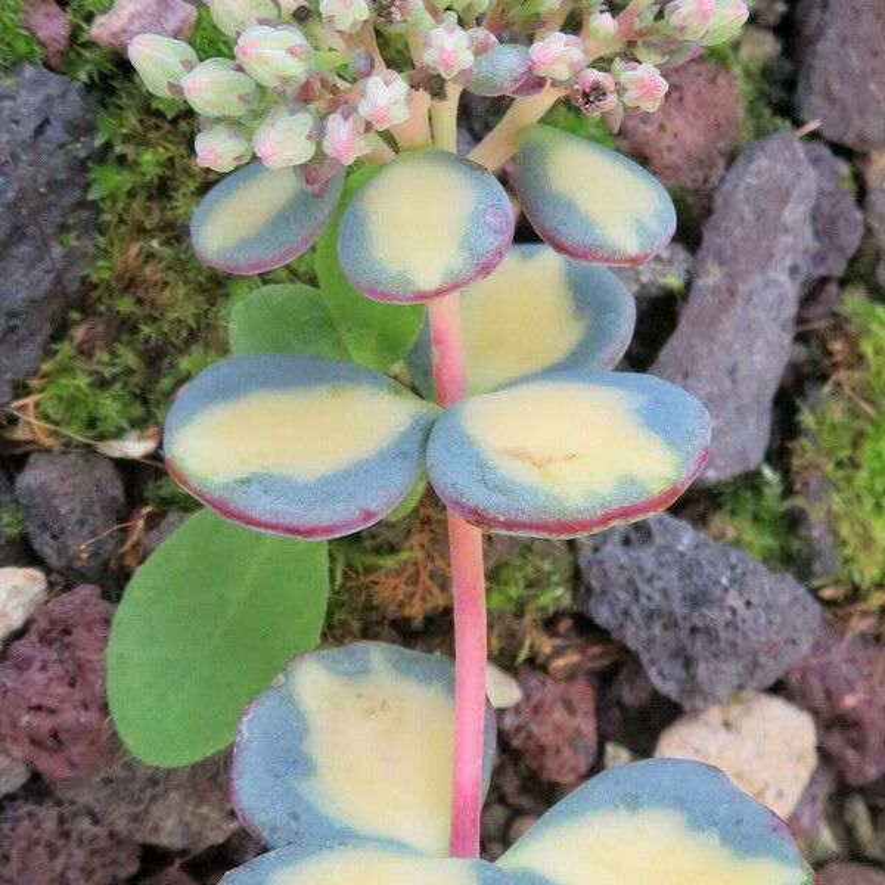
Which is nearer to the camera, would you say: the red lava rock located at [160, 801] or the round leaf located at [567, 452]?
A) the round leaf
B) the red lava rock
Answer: A) the round leaf
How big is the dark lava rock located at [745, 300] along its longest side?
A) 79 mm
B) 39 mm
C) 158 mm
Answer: B) 39 mm
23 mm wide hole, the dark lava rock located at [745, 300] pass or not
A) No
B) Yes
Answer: B) Yes
